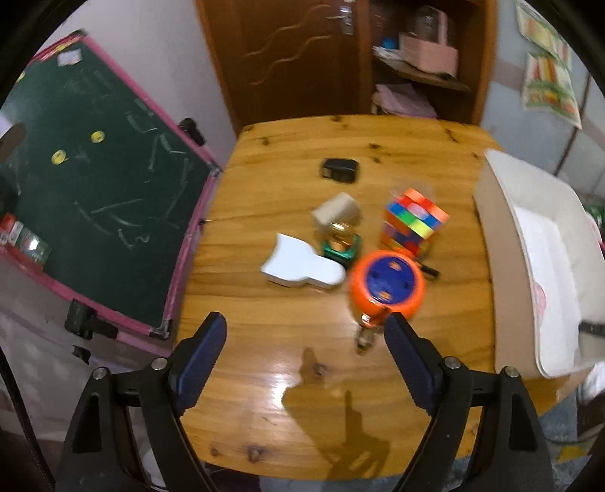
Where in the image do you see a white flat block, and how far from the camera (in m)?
(300, 263), 0.258 m

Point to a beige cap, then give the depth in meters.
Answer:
[337,210], 0.270 meters

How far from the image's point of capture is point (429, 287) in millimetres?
243

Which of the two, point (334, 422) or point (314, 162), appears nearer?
point (334, 422)

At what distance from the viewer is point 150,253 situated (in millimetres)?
411

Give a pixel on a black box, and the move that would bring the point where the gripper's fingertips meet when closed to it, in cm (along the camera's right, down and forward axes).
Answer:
(338, 170), offset (5.6, -16.2, 21.1)

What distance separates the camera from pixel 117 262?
13.22 inches

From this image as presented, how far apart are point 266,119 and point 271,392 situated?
5.162 ft

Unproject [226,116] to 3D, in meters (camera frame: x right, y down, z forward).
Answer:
(-0.500, -0.892, 1.275)

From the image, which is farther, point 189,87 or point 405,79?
point 405,79

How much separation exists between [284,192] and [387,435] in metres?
0.352

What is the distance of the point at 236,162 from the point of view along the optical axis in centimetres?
42.7

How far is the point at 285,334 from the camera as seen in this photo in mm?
239

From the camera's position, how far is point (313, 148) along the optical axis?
0.419 m

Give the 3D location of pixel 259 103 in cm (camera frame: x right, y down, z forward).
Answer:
(-28.4, -96.9, 126.0)

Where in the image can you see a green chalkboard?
(93, 189)

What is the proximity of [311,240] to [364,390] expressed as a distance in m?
0.191

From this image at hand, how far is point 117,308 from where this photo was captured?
31.6 cm

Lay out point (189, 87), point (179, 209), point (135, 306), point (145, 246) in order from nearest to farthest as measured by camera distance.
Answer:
point (135, 306) < point (145, 246) < point (179, 209) < point (189, 87)

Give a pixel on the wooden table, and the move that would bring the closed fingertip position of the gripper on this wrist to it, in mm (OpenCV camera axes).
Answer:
[264, 302], offset (-45, 22, 132)

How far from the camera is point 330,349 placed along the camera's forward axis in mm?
225

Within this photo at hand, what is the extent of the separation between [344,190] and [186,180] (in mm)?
427
